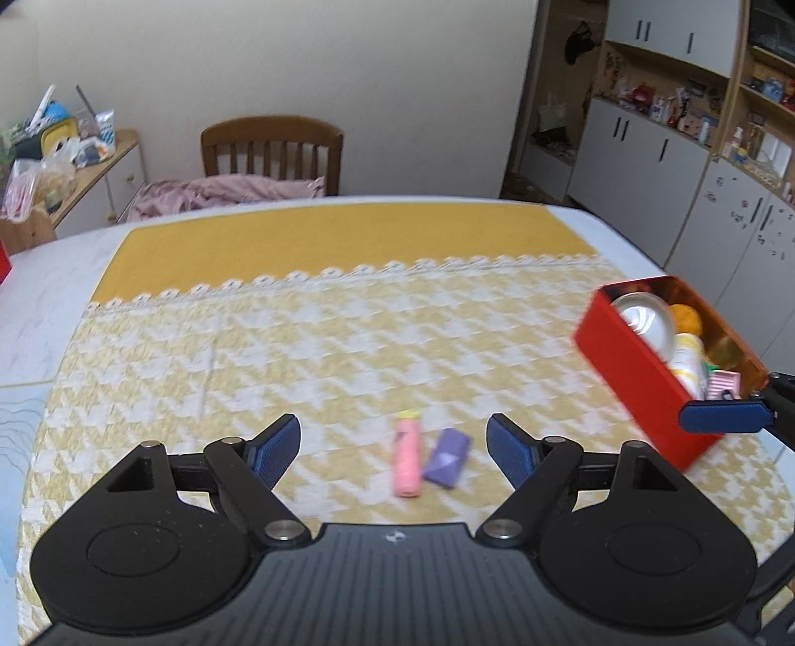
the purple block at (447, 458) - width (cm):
2.3
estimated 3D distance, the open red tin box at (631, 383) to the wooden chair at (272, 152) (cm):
106.2
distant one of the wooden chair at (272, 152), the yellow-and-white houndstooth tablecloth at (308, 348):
wooden chair
